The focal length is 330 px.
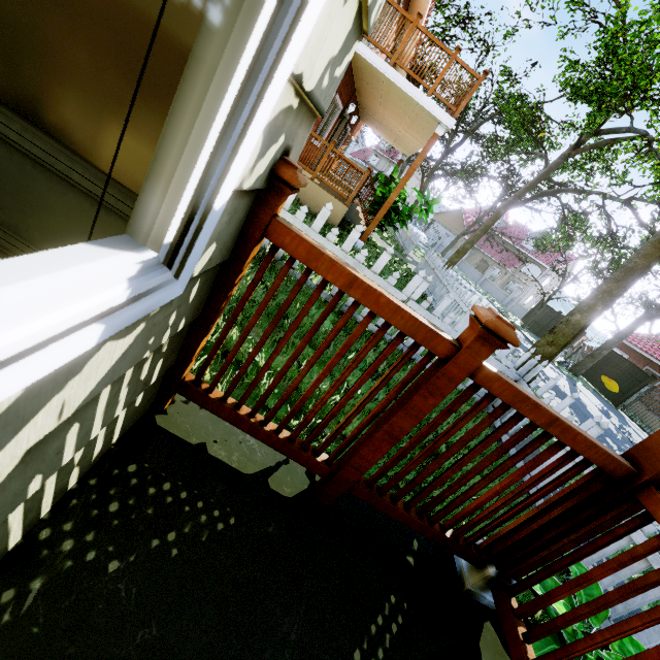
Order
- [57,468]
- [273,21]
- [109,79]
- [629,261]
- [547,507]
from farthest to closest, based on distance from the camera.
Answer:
[629,261]
[547,507]
[109,79]
[57,468]
[273,21]

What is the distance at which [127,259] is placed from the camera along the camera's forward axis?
604mm

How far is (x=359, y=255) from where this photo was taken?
420 cm

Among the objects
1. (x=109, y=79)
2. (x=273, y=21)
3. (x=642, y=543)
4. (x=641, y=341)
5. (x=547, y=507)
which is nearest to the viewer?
(x=273, y=21)

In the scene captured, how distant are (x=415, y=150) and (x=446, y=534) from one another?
14931mm

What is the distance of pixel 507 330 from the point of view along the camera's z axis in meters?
1.06

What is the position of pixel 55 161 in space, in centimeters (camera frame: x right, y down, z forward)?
(-93, -57, 112)

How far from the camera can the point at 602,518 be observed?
1.33 meters

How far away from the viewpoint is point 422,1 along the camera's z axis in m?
10.0

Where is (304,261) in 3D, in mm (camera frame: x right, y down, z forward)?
(-82, -222, 1067)

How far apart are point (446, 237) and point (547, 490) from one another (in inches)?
1711

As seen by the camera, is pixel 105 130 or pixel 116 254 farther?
pixel 105 130

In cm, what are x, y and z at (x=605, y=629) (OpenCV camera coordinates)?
(94, 103, 113)

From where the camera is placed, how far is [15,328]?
1.36ft

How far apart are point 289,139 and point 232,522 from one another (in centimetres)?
129

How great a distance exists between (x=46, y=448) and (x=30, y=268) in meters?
0.44

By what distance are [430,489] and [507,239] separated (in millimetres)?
51399

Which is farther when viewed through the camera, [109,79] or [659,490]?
[659,490]

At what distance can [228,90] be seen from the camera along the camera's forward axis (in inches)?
21.5

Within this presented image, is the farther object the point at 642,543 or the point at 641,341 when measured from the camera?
the point at 641,341

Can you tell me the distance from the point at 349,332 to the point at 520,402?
2924mm

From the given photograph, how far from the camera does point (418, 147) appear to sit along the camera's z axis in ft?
41.7

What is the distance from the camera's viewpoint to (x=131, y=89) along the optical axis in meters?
1.03
